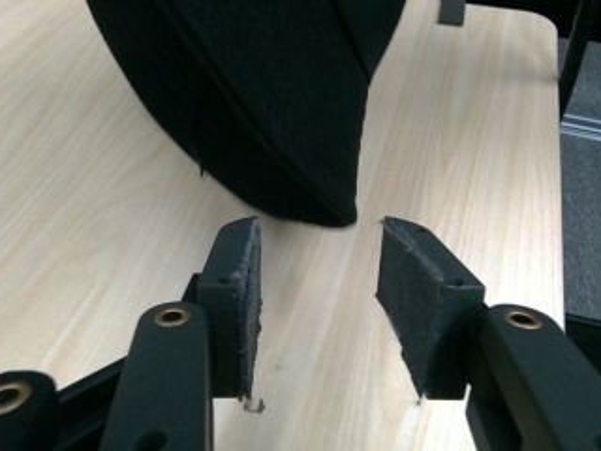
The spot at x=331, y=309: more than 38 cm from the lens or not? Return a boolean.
False
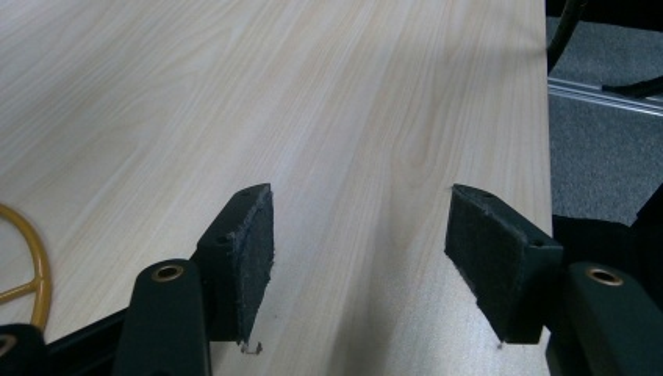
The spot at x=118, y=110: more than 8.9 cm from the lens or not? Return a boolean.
True
